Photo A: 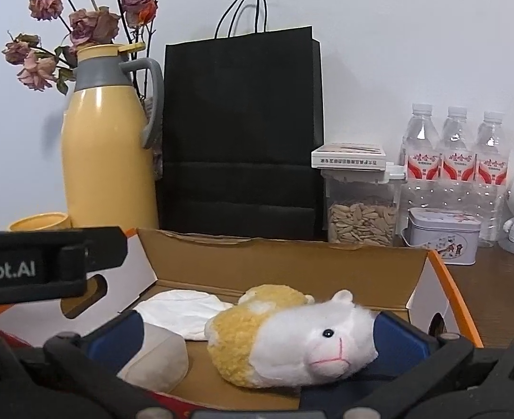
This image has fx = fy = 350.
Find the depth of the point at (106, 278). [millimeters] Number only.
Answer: 334
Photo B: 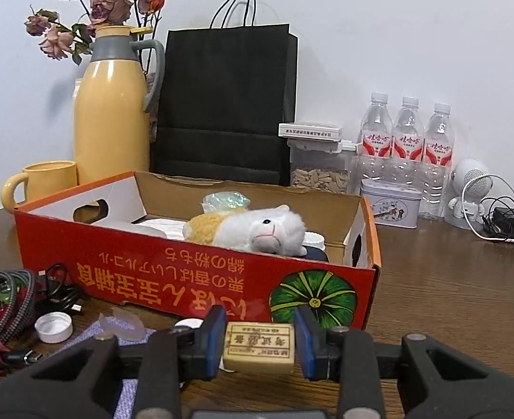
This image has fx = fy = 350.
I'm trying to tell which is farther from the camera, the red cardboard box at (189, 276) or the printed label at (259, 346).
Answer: red cardboard box
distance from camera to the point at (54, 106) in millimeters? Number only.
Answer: 857
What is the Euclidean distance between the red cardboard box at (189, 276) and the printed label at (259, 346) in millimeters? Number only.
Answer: 138
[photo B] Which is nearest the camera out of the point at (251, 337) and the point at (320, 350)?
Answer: point at (320, 350)
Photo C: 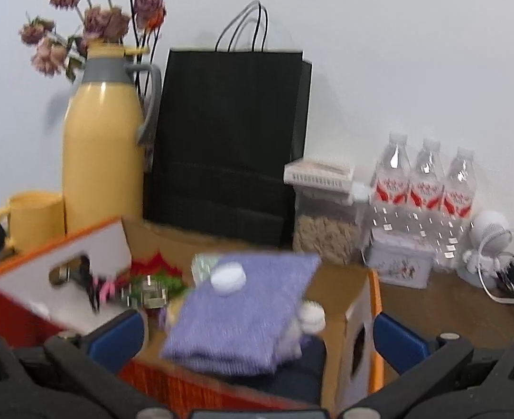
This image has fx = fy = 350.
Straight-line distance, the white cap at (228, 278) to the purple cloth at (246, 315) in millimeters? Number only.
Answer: 48
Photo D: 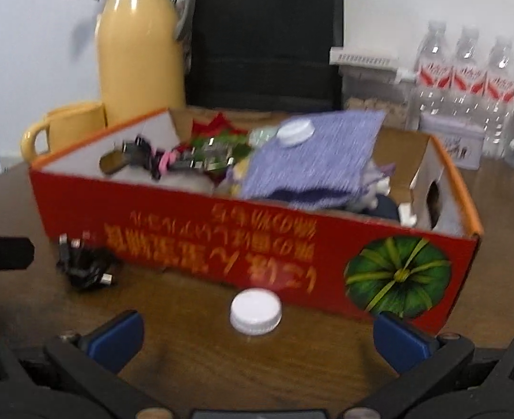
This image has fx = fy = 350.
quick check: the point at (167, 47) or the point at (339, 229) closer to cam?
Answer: point at (339, 229)
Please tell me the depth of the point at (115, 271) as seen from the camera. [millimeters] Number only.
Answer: 244
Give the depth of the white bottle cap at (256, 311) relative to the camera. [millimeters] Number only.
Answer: 198
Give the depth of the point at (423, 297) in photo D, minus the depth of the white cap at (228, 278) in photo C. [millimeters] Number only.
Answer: -110
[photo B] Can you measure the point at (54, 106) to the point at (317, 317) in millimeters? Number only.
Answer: 953
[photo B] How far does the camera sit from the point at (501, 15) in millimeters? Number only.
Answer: 525
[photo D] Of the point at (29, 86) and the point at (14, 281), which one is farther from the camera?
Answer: point at (29, 86)
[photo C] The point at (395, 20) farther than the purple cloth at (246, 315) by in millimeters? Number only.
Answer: 300
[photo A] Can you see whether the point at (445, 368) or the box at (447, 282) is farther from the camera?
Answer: box at (447, 282)
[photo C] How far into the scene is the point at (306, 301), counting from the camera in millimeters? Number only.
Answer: 397
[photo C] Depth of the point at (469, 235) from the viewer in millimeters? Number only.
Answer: 555
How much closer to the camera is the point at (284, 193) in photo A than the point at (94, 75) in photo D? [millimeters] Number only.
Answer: 287
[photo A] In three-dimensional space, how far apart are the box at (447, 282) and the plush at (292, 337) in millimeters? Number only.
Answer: 135
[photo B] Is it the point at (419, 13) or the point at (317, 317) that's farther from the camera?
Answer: point at (419, 13)
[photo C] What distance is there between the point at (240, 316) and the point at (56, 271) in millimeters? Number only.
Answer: 219
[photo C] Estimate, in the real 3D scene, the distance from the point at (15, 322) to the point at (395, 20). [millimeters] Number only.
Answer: 705
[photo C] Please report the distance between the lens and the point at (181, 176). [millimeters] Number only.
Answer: 612
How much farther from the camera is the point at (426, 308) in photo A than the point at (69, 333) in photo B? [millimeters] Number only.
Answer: 48
